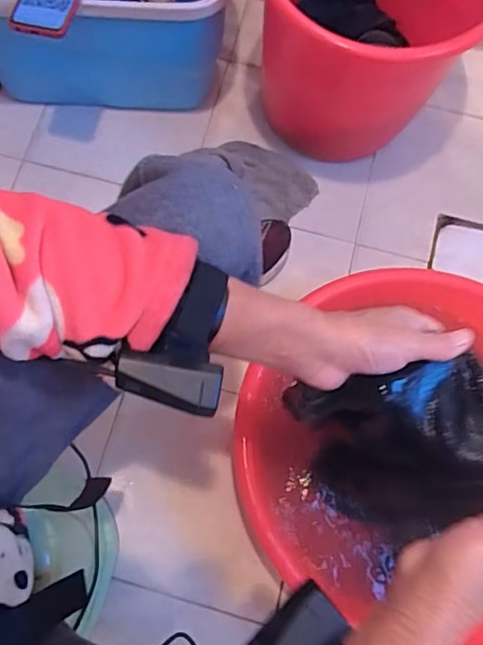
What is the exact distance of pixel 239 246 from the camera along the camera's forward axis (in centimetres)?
38.8

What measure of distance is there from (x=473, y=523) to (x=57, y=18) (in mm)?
757

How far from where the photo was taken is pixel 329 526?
0.70 m

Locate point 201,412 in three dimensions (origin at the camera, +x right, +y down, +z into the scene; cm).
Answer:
(-2.9, 5.8, 34.0)

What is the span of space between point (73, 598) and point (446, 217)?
33.63 inches

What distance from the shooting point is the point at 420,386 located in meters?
0.39

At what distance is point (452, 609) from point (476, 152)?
0.91 m

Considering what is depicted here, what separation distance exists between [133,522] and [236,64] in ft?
2.89

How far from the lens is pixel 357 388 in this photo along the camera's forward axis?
1.349ft

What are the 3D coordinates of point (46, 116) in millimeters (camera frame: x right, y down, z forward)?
(-392, -406, 995)

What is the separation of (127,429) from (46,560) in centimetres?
25.5

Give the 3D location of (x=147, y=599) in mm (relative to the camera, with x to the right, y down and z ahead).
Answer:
(-142, 400, 749)

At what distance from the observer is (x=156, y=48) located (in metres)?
0.81

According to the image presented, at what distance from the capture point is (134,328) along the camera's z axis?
1.068 ft

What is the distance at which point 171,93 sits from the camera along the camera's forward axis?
37.33 inches

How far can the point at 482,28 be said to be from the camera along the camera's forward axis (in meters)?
0.68

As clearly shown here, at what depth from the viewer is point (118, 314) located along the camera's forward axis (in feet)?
1.04
